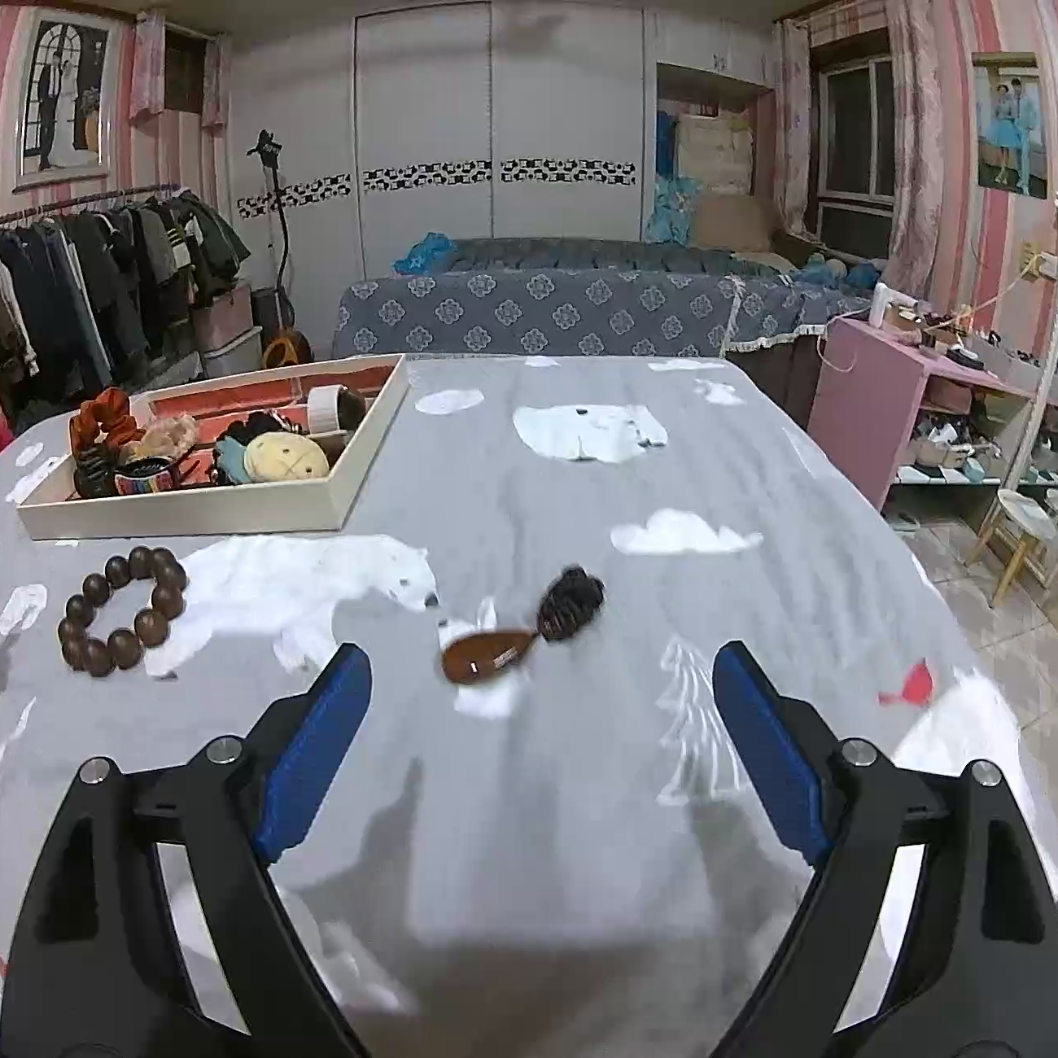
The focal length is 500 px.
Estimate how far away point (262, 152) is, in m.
2.066
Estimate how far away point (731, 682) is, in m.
0.099
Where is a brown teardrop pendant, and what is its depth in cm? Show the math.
Pixel: (485, 655)
Endpoints: (442, 667), (532, 644)
Span in the image = √((532 − 442)² + (667 − 644)²) = 93 px
Physical span ≈ 3.8 cm
Depth = focal length × physical span ÷ span in the image = 500 × 3.8 ÷ 93 = 20.4 cm
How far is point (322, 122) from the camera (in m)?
2.401
